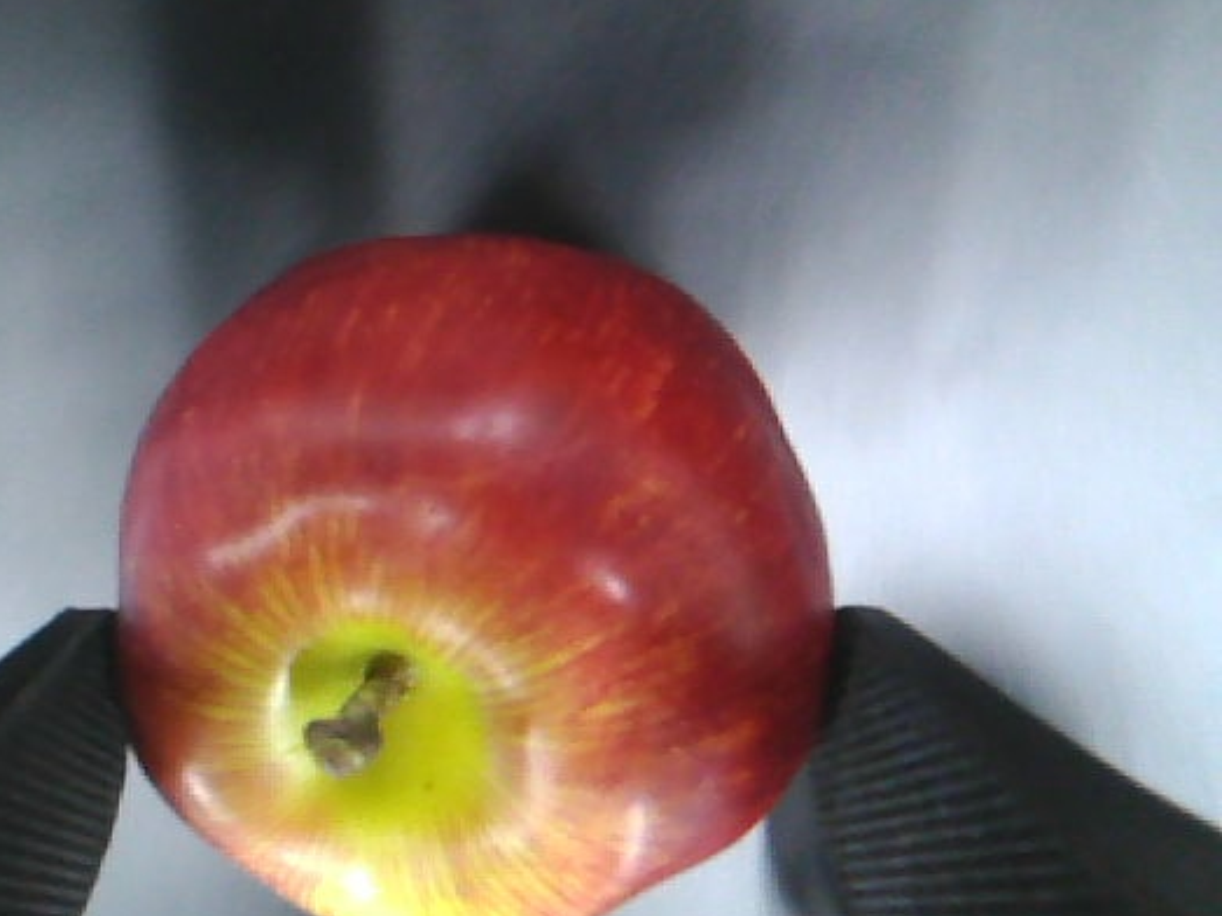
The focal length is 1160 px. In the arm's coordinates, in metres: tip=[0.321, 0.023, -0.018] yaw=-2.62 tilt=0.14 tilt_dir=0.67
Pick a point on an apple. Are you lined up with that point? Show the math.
Apple: at (470, 641)
Going straight down, the gripper lands at: (464, 700)
Error right in the picture ≈ 0.002 m
Error up in the picture ≈ 0.015 m
Picture right, in the arm's axes = (cos(yaw), sin(yaw)) = (cos(-2.62), sin(-2.62)) = (-0.867, -0.498)
Picture up, in the arm's axes = (-sin(yaw), cos(yaw)) = (0.498, -0.867)
Move = error right * picture right + error up * picture up = 0.002 * (-0.867, -0.498) + 0.015 * (0.498, -0.867) = (0.006, -0.014) m
Target = tip + move = (0.321, 0.023) + (0.006, -0.014) = (0.327, 0.009) m
Distance to move = sqrt(0.006^2 + (-0.014)^2) = 0.015 m
Lined up (within 0.02 m)? 0.015 < 0.02, so yes
